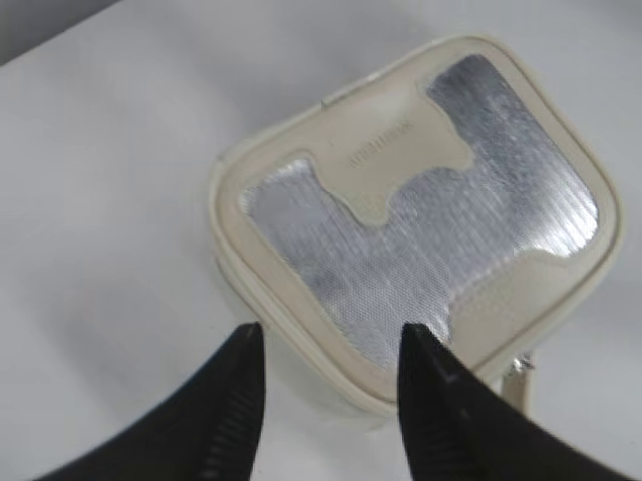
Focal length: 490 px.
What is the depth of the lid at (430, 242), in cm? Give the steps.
Actual size ≈ 15.0 cm
Endpoints: (321, 103), (516, 353)
Size in pixels = √((516 - 321)² + (353 - 103)²) = 317 px
Distance from the camera = focal length · actual size / size in pixels = 490 · 15.0 / 317 = 23.2 cm
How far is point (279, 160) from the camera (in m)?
0.238
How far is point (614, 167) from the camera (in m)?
0.419
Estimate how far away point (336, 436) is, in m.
0.320
